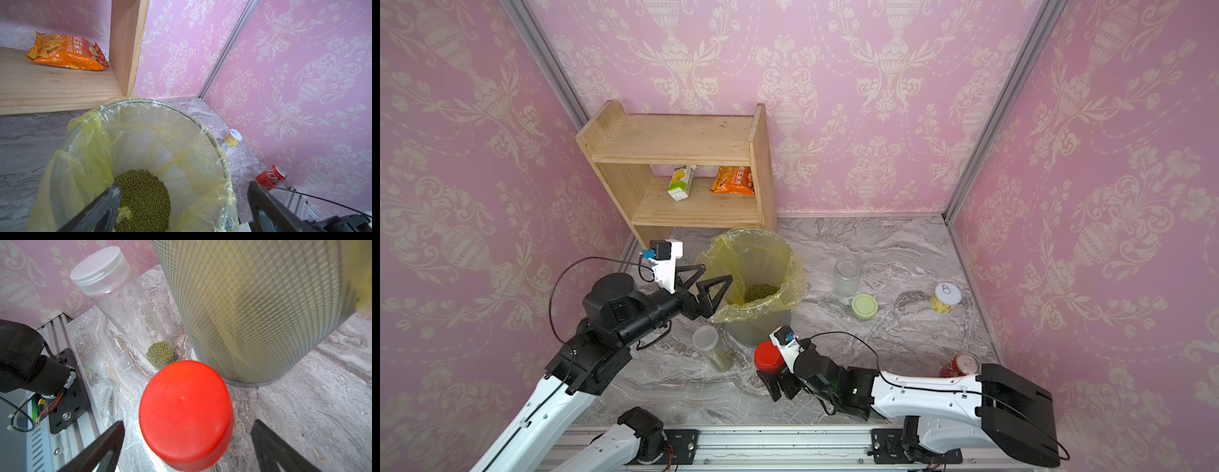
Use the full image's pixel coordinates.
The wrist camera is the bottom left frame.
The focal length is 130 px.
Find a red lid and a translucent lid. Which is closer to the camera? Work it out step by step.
Red lid: pixel (186, 406), depth: about 8.5 cm
Translucent lid: pixel (100, 268), depth: about 12.0 cm
Compare the depths: 8.5 < 12.0
Answer: red lid
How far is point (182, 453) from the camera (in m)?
0.07
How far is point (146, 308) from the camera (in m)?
0.18
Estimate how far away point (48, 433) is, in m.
0.24
